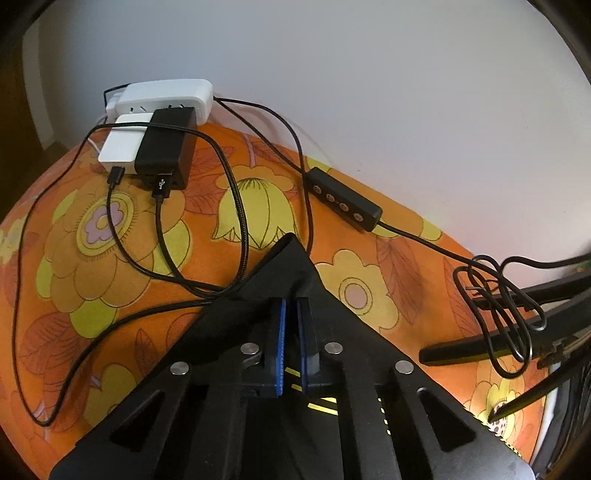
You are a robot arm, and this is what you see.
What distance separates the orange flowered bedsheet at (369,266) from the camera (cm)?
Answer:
15.7
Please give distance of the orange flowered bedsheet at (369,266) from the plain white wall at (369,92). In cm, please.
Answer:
13.6
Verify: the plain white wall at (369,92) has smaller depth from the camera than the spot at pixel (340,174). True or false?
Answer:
true
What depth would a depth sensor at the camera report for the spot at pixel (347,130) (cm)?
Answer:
17.7
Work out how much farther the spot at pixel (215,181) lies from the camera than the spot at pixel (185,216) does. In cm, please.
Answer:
2.4
